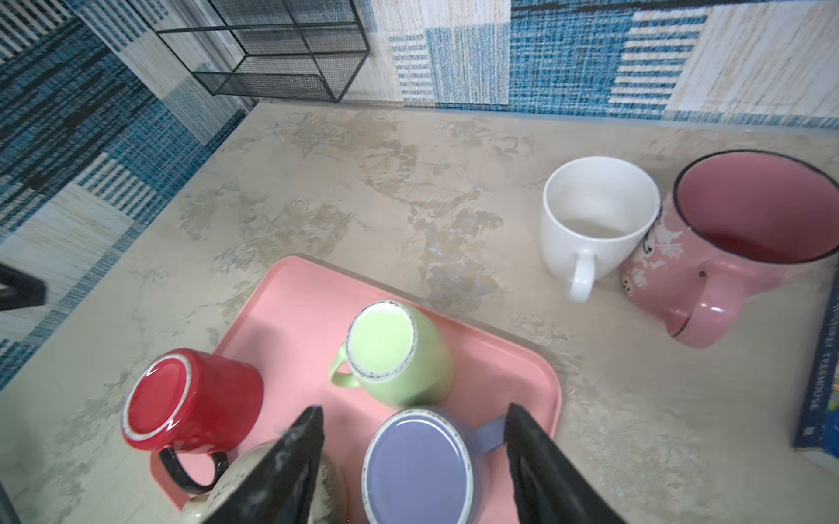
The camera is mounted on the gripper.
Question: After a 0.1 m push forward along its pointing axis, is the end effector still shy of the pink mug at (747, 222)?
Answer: Yes.

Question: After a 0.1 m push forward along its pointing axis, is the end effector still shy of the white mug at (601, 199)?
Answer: Yes.

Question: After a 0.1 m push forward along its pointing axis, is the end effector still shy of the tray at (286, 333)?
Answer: Yes.

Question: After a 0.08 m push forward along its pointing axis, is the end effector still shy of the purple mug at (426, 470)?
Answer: No.

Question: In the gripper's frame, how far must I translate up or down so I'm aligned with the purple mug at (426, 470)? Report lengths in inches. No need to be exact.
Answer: 4 in down.

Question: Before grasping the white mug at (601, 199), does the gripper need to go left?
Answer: No.

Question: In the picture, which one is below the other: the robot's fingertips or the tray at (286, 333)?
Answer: The robot's fingertips.

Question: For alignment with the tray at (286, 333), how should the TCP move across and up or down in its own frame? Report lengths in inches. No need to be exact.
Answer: 6 in left, 6 in down.

